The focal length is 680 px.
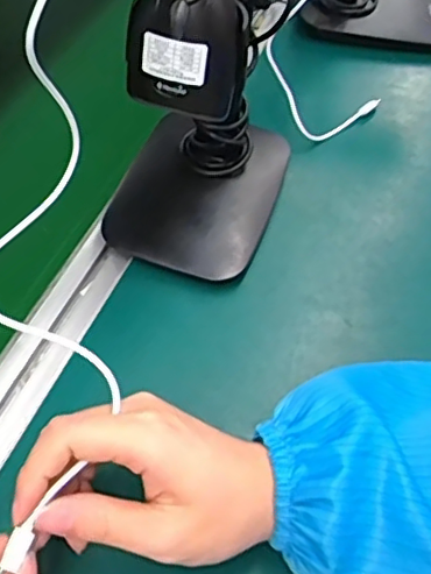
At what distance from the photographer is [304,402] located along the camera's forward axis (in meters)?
0.403

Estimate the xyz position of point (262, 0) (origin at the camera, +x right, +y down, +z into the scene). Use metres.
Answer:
(0.033, -0.195, 0.445)

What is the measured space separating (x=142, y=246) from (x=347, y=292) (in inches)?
6.23

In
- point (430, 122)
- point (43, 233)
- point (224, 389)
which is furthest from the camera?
point (430, 122)

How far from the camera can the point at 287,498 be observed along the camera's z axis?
0.372 meters

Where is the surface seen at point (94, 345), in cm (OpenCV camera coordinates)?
(-8.7, 4.1, 49.2)

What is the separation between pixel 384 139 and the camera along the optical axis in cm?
65.0

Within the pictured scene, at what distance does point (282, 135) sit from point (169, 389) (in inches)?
10.29

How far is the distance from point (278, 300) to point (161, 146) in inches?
6.47

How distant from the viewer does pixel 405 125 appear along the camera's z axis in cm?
66.6

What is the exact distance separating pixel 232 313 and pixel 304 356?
0.187 ft

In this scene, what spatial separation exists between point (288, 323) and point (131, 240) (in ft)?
0.437

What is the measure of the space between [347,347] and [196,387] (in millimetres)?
111

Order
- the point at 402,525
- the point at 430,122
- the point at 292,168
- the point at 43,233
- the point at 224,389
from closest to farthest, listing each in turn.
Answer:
the point at 402,525, the point at 224,389, the point at 43,233, the point at 292,168, the point at 430,122

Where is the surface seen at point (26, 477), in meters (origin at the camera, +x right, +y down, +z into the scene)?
(-0.090, 0.089, 0.331)

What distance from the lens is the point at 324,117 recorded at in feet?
2.226

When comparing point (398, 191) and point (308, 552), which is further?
point (398, 191)

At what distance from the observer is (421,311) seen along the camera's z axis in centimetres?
52.4

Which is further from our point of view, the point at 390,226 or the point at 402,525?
the point at 390,226

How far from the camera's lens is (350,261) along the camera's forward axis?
551 mm

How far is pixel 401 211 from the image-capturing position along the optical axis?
591 mm

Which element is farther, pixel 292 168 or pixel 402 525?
pixel 292 168

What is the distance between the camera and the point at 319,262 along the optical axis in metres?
0.545
